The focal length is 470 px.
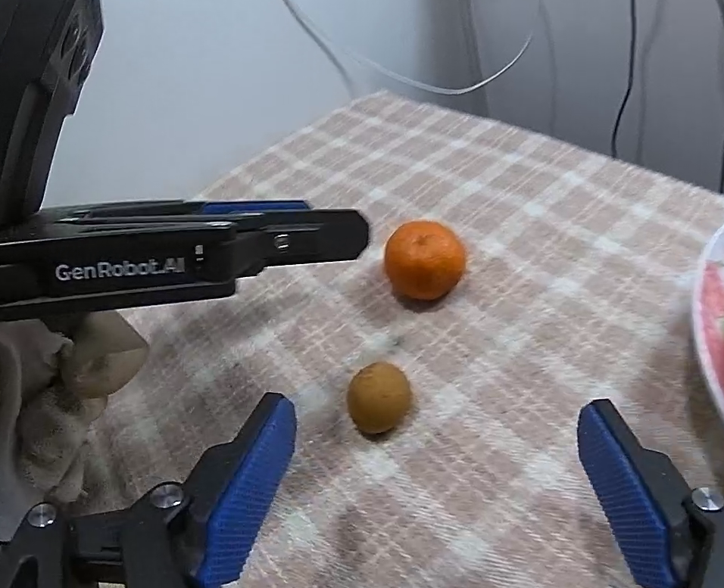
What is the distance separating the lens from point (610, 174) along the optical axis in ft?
0.82

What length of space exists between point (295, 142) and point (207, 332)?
0.22 metres

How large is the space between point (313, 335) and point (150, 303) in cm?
12.3

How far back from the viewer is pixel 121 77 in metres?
0.31

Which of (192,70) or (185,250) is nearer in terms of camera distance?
(185,250)

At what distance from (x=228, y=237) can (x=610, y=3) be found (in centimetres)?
43.1

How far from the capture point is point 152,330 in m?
0.27

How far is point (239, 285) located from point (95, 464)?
134 mm

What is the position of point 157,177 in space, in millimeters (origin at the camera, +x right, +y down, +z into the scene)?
(-178, -97, 364)

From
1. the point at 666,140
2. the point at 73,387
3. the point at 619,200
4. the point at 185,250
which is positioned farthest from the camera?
the point at 666,140

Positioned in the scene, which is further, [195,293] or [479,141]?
[479,141]

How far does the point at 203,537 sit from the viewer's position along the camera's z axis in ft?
0.22

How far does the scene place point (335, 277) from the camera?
253 mm

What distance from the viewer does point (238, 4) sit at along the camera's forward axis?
33.5cm

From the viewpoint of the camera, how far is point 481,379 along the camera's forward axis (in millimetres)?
184

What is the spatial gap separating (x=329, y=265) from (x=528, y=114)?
0.39 metres

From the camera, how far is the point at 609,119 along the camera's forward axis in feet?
1.39

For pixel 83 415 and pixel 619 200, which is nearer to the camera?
pixel 83 415

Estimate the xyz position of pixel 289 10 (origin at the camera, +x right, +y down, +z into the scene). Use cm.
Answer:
(-7.5, -25.7, 36.6)

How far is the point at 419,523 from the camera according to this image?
0.15 meters

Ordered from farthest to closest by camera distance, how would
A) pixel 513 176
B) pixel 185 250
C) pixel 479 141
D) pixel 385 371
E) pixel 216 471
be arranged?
pixel 479 141, pixel 513 176, pixel 385 371, pixel 185 250, pixel 216 471

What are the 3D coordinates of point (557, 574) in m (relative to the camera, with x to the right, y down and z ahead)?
(0.059, 0.092, 0.120)

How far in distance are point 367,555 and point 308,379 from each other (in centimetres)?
8.6
